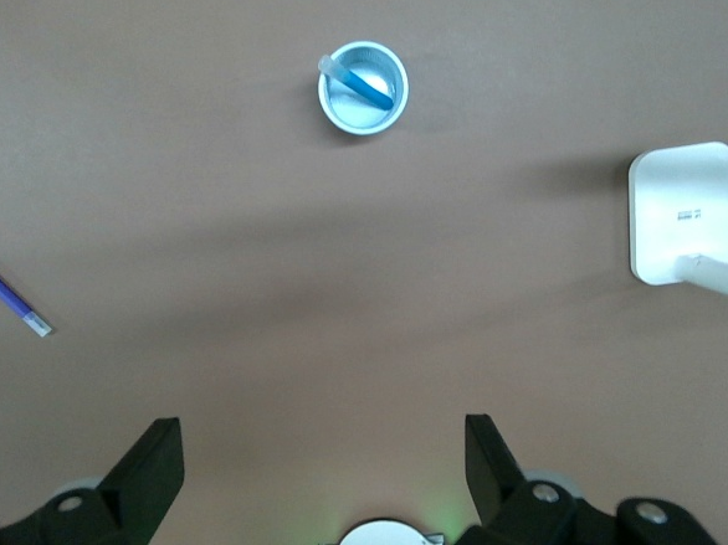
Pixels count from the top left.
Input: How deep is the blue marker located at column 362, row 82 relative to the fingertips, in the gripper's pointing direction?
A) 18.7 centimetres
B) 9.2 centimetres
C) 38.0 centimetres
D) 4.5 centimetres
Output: C)
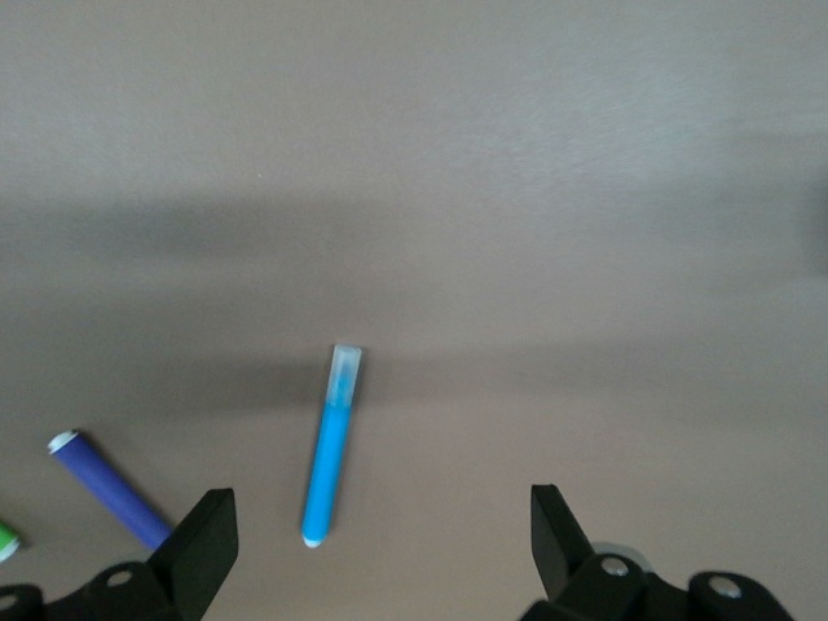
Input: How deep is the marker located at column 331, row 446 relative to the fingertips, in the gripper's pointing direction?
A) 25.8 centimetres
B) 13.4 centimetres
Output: B)
